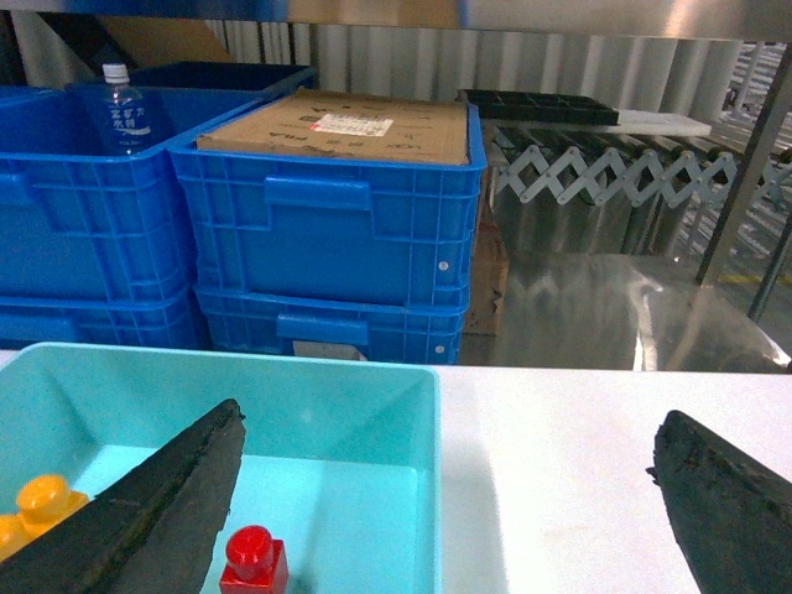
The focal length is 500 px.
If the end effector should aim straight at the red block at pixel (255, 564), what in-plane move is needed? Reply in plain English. 94 mm to the left and 197 mm down, roughly.
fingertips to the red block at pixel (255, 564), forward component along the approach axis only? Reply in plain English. Something like 92 mm.
